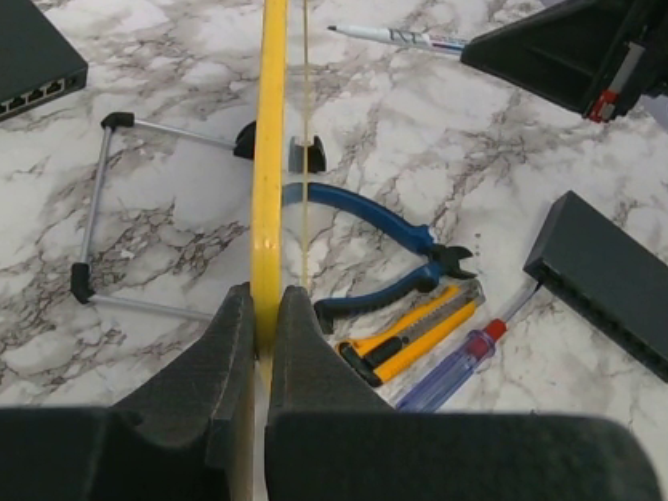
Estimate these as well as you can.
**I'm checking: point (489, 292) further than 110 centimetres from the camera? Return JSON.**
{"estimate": false}

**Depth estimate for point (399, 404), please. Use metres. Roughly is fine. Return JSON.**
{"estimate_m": 0.43}

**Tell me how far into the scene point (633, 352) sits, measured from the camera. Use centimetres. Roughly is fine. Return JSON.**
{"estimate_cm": 55}

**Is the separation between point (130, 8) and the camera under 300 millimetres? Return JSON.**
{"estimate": false}

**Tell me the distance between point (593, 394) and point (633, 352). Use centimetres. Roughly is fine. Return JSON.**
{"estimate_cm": 6}

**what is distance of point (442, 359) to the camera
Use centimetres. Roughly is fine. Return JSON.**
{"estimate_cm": 47}

